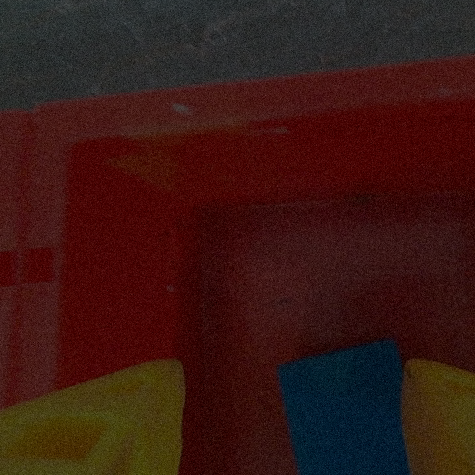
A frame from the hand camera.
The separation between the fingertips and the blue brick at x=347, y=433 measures 1.6 inches.
